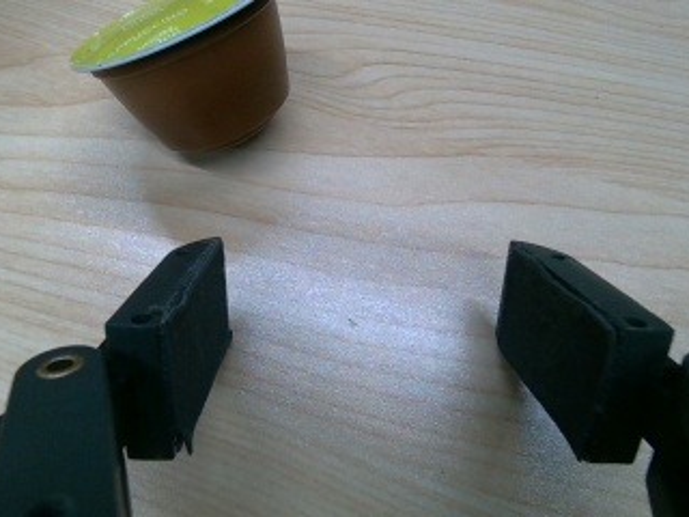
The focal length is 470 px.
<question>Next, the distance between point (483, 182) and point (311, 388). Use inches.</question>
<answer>2.8</answer>
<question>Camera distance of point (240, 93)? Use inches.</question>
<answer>4.1</answer>
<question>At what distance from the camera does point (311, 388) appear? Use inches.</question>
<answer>3.9</answer>
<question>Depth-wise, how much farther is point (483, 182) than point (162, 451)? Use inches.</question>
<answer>2.5</answer>
